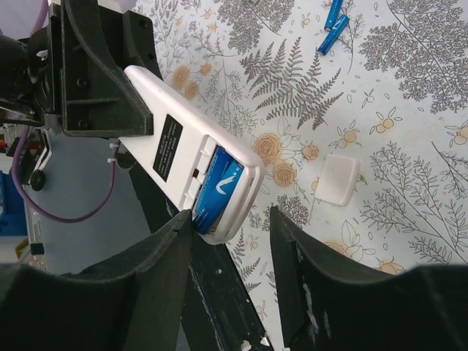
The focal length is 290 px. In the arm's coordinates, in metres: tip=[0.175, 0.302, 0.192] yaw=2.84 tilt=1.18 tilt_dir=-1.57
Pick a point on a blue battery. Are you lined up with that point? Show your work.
Blue battery: pixel (216, 201)
Spot straight below the gripper: (231, 215)
Offset right in the picture ~ -0.001 m
Offset up in the picture ~ 0.007 m
Picture right, in the arm's axes = (cos(yaw), sin(yaw)) = (cos(2.84), sin(2.84)) = (-0.955, 0.297)
Picture up, in the arm's axes = (-sin(yaw), cos(yaw)) = (-0.297, -0.955)
Move = offset right * picture right + offset up * picture up = -0.001 * (-0.955, 0.297) + 0.007 * (-0.297, -0.955) = (-0.001, -0.007) m
New position = tip + move = (0.175, 0.302) + (-0.001, -0.007) = (0.174, 0.295) m
Distance to move = sqrt((-0.001)**2 + (-0.007)**2) = 0.007 m
Lined up (within 0.02 m)? 0.007 < 0.02, so yes
